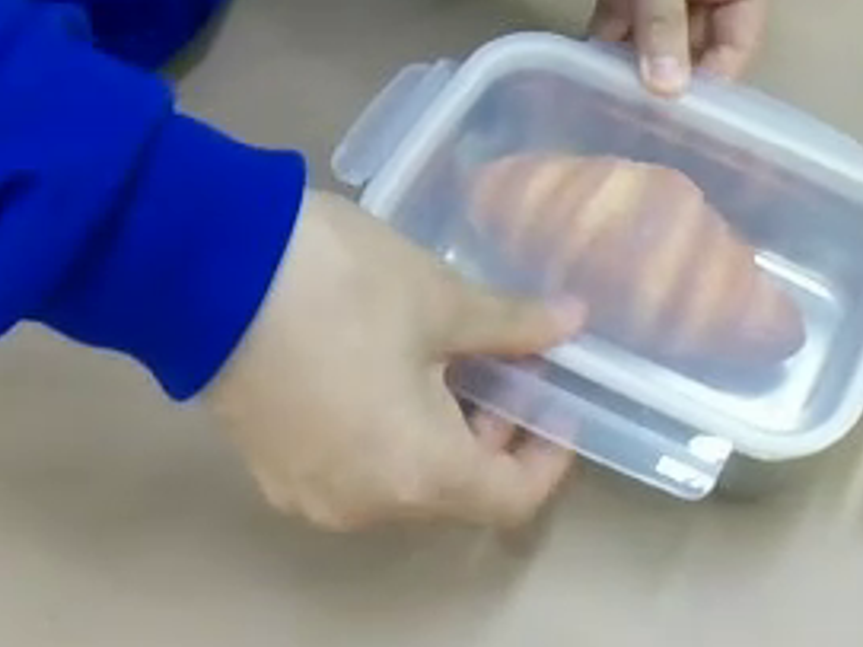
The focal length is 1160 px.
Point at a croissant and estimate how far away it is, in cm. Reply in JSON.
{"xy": [613, 234], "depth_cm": 42.6}
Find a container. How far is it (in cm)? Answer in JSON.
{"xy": [689, 412], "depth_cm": 37.8}
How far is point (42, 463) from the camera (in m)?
0.403
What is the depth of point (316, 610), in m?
0.388
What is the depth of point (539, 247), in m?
0.432
